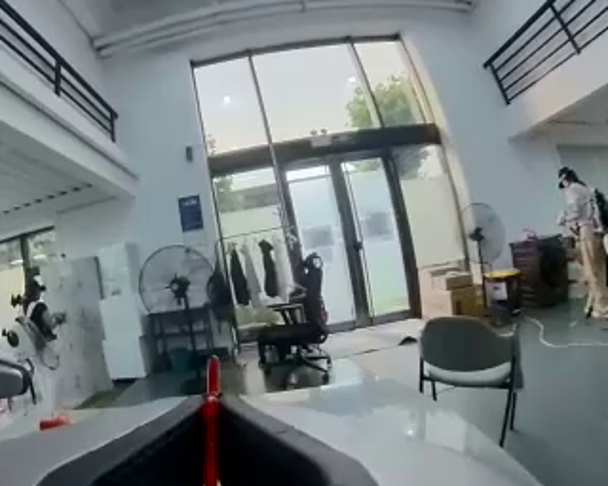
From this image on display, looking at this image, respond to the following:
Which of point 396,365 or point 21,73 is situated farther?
point 396,365

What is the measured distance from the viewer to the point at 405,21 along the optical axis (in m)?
4.180

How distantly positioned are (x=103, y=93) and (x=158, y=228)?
2.200 metres

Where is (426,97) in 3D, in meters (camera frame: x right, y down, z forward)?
(1.969, -2.195, 4.315)

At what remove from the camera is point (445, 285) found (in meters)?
3.326

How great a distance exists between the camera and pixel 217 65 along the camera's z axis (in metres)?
3.833

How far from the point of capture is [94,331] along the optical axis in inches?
104.31

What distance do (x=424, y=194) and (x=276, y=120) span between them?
7.534 feet

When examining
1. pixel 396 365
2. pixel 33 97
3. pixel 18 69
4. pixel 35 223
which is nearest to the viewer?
pixel 18 69

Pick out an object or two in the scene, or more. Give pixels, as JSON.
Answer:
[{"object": "thin red shaft", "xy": [211, 437]}]

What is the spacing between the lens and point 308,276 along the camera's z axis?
8.777ft

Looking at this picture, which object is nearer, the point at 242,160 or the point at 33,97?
the point at 33,97

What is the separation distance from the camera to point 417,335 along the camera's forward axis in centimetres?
323.1

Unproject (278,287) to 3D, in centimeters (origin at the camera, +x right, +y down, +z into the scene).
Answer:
(-28.0, 50.8, 328.1)

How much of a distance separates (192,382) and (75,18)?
4747mm

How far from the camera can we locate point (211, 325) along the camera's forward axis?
326.2 cm

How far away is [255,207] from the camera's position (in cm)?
370.6

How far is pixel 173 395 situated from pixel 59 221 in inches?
114.01
